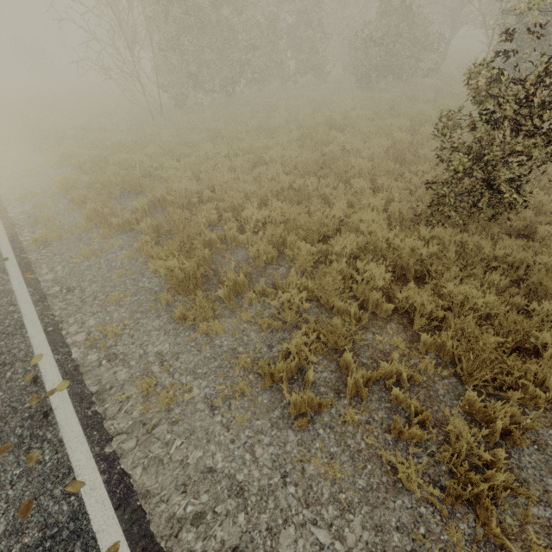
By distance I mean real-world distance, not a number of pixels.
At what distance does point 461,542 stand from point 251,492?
1.67m

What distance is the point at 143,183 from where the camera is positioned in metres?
7.75

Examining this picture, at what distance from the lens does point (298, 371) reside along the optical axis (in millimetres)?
3357

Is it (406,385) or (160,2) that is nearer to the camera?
(406,385)

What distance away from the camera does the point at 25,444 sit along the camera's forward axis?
2789 mm

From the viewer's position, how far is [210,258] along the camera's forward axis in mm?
5023

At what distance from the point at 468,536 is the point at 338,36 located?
29.3m

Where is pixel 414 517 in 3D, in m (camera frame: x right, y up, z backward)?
(1.15, -2.01, -2.30)

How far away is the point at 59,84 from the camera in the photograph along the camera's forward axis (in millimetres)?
31172

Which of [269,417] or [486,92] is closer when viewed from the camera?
[269,417]

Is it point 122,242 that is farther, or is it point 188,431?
point 122,242

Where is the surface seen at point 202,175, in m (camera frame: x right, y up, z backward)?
(-2.10, 2.86, -7.84)

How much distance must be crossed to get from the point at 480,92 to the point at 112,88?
30.5 metres

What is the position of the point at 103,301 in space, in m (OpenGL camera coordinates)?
(-2.81, -0.41, -4.49)

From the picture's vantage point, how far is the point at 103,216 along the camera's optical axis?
6359 millimetres

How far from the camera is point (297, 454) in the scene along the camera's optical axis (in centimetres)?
270

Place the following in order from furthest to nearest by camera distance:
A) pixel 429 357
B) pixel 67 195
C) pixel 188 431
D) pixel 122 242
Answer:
pixel 67 195 > pixel 122 242 > pixel 429 357 > pixel 188 431

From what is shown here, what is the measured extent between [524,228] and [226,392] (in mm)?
6160

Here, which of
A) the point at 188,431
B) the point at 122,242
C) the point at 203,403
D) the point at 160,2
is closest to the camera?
the point at 188,431

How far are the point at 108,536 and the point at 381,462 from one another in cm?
241

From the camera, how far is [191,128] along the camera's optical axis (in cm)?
1229

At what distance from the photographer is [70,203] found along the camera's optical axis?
24.9ft
